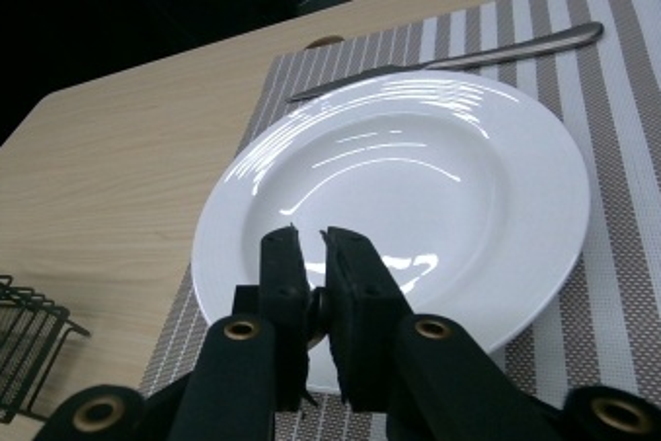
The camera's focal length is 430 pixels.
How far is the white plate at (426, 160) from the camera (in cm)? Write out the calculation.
Physical size ≈ 21.1 cm
Opposite edges: (217, 185), (586, 223)
Apparent size = √((586 - 217)² + (223 - 185)²) = 371 px
Distance = focal length · physical size / apparent size = 430 · 21.1 / 371 = 24.5 cm
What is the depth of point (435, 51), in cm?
34.0
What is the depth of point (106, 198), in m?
0.433
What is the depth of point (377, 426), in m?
0.197
